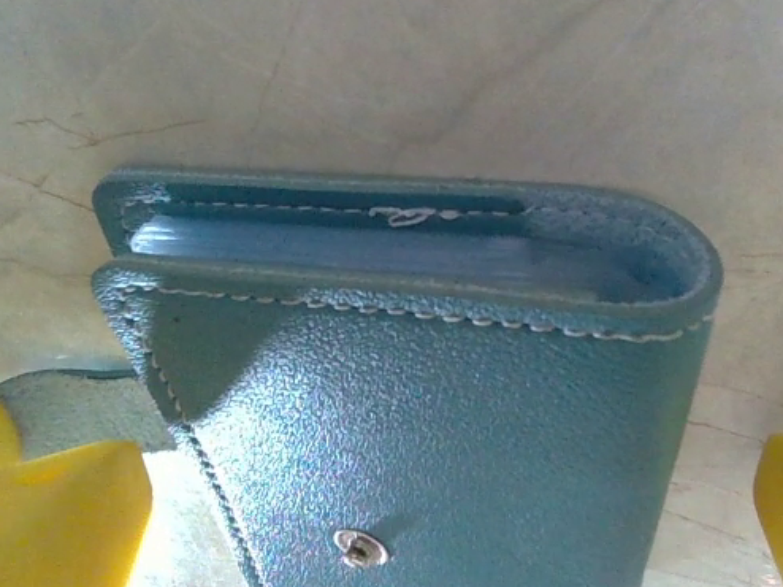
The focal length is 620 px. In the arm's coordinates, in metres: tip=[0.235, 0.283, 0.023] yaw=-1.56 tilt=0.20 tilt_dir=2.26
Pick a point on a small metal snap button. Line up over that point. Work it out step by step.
Small metal snap button: at (363, 551)
Spot straight below the gripper: (449, 470)
Error right in the image ≈ -0.013 m
Error up in the image ≈ -0.015 m
Image right, in the arm's axes = (cos(yaw), sin(yaw)) = (cos(-1.56), sin(-1.56)) = (0.011, -1.000)
Image up, in the arm's axes = (-sin(yaw), cos(yaw)) = (1.000, 0.011)
Move = error right × image right + error up × image up = -0.013 × (0.011, -1.000) + (-0.015) × (1.000, 0.011) = (-0.015, 0.013) m
Goal = tip + move = (0.235, 0.283) + (-0.015, 0.013) = (0.220, 0.296) m
Length of the move = √((-0.015)² + 0.013²) = 0.01985 m
Lined up already (within 0.02 m)? 0.01985 < 0.02, so yes
